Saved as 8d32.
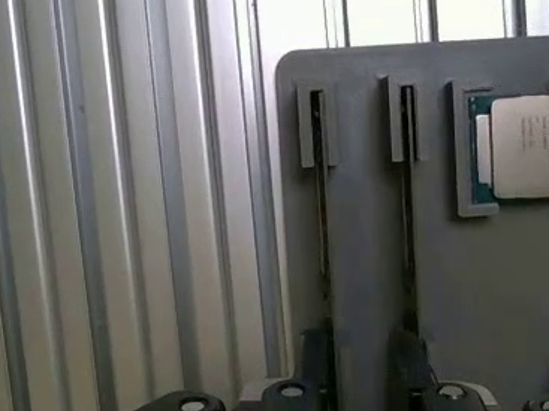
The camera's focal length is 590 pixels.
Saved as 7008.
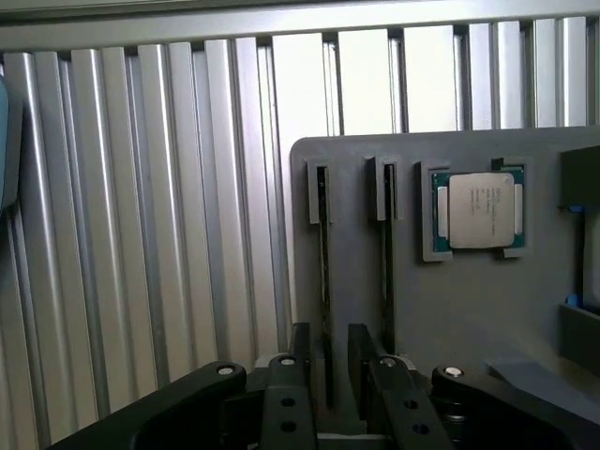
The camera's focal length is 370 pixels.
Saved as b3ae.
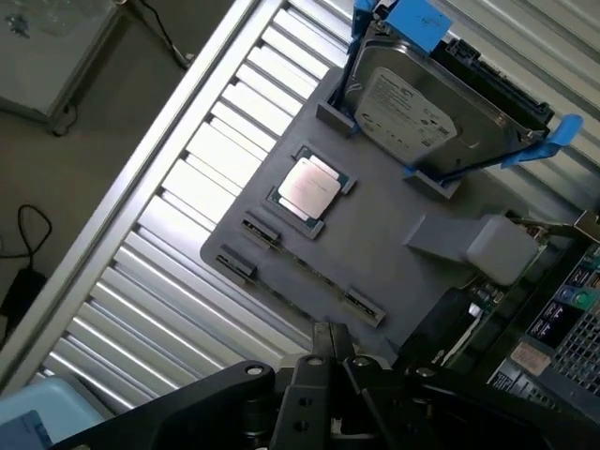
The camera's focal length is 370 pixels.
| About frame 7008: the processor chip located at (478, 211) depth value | 20.7 centimeters |
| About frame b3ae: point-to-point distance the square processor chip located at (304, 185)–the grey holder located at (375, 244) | 8.0 centimeters |
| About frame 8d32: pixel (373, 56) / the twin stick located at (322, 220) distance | 7.5 centimeters |
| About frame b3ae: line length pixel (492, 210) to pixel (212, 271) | 25.4 centimeters |
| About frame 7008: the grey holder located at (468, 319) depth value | 22.6 centimeters |
